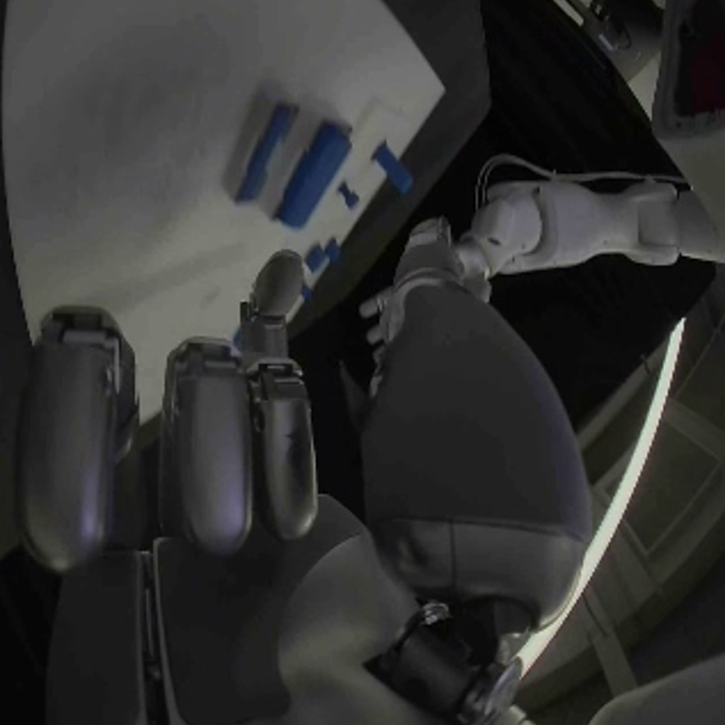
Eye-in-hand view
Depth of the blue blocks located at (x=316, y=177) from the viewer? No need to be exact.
0.18 meters

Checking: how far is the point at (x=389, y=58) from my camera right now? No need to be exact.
0.19 meters

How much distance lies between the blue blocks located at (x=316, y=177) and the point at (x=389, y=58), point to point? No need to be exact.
0.10 meters

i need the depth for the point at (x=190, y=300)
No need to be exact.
0.20 meters

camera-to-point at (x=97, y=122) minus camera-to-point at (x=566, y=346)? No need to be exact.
-1.03 meters

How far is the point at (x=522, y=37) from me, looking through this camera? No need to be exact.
0.91 meters

